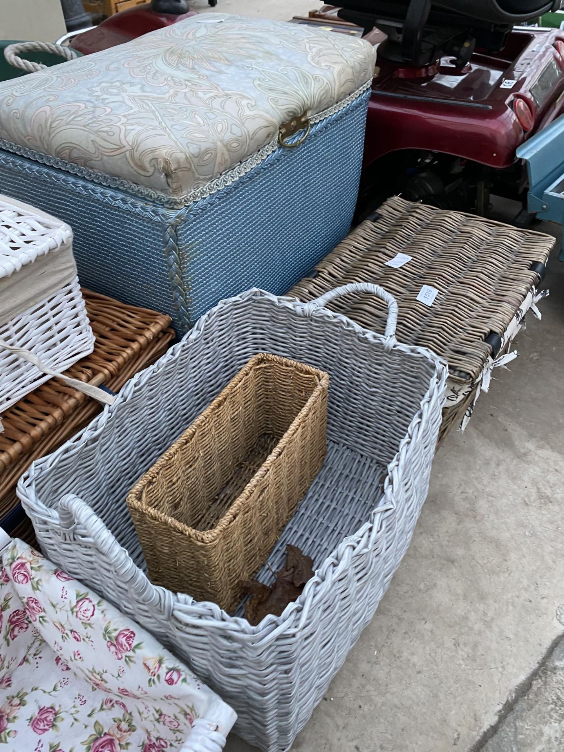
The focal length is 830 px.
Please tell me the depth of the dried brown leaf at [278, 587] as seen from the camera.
1.097 m, roughly.

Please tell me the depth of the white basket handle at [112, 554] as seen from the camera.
0.857 m, roughly.

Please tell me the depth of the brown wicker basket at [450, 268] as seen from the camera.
1.379 m, roughly.

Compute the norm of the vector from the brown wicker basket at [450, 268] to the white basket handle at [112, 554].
The distance is about 0.781 m.

